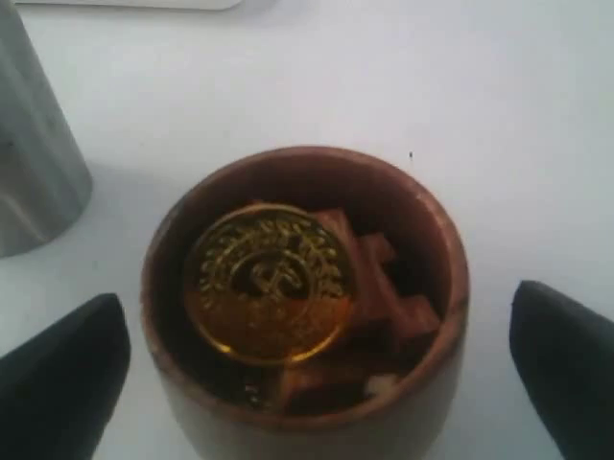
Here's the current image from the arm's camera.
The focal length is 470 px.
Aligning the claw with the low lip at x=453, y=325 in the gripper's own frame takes 27 millimetres right and 19 millimetres up.
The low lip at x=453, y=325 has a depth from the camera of 94 millimetres.
